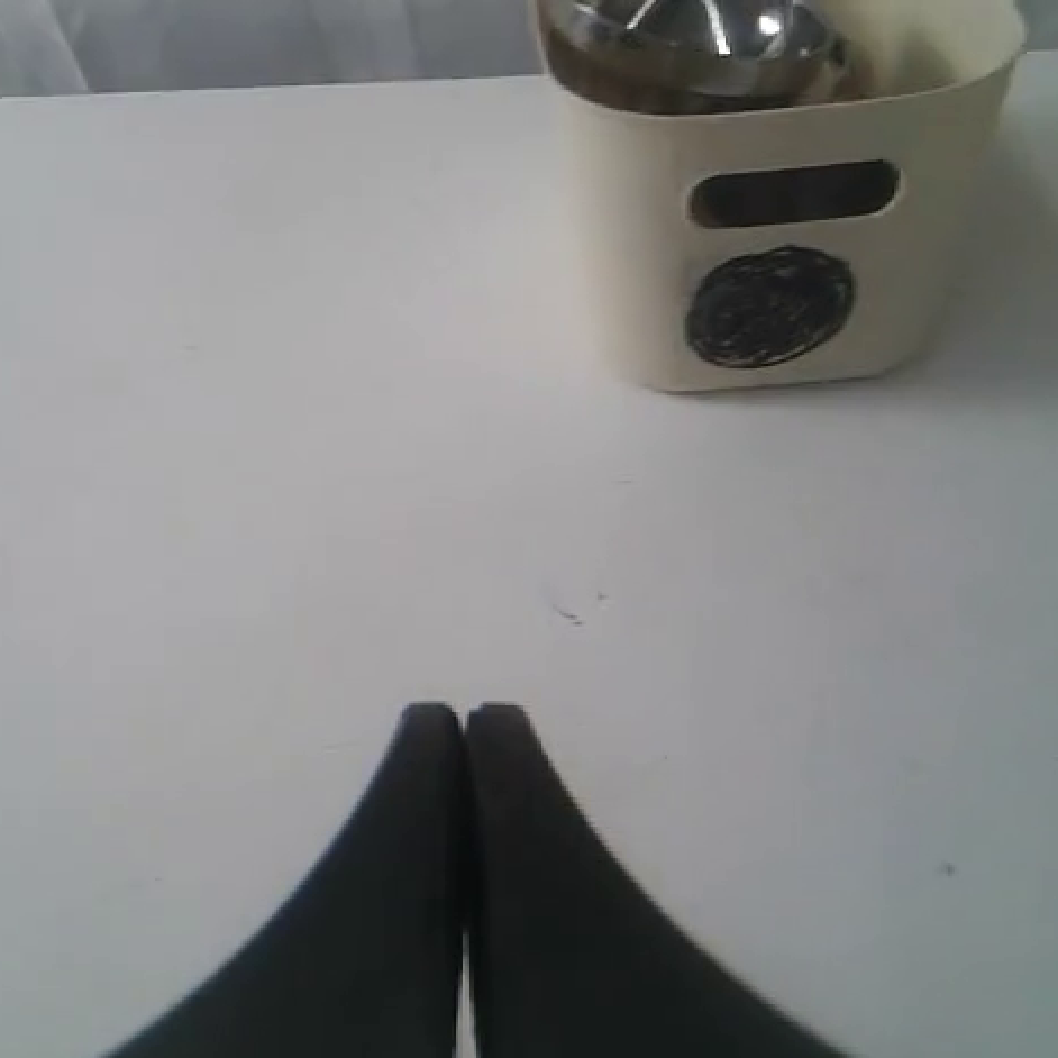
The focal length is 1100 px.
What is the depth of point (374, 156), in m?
0.705
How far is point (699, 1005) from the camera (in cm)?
6.6
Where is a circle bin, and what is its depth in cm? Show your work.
Position in the image: (769, 245)
Endpoints: (574, 199), (971, 193)
Apparent size = sqrt((971 - 574)**2 + (199 - 193)**2) = 397 px
Physical size ~ 15.1 cm
Distance from the camera = focal length * physical size / apparent size = 1100 * 15.1 / 397 = 41.8 cm
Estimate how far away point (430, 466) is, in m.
0.497
